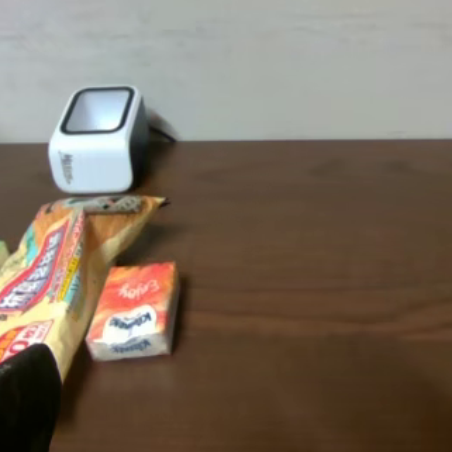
(1) How wide is the orange box located at (131, 330) where the fingers would close on it? (Unit: inches)
Solution: About 2.1 in
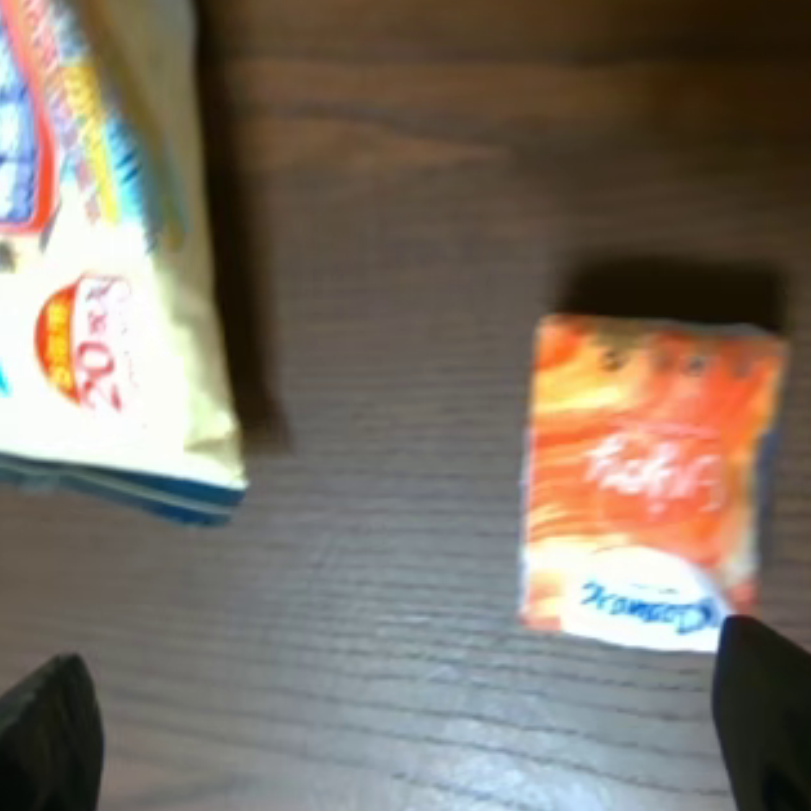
(2) How wide is the small orange-and-white plastic packet located at (657, 393) where the fingers would close on it? (Unit: inches)
Solution: About 2.0 in
